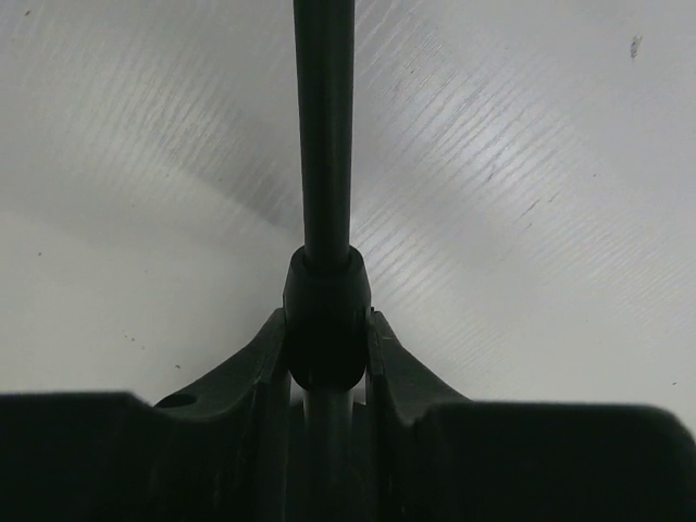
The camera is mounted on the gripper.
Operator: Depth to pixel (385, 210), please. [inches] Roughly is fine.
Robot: 7 in
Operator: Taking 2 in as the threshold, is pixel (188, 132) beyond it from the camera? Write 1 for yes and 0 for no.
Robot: 1
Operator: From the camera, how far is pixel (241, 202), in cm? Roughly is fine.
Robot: 16 cm
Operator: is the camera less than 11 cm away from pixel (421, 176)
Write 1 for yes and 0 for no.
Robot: 0
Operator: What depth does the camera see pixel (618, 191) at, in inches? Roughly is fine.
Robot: 7 in
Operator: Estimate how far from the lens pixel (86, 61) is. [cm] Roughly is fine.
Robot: 13 cm
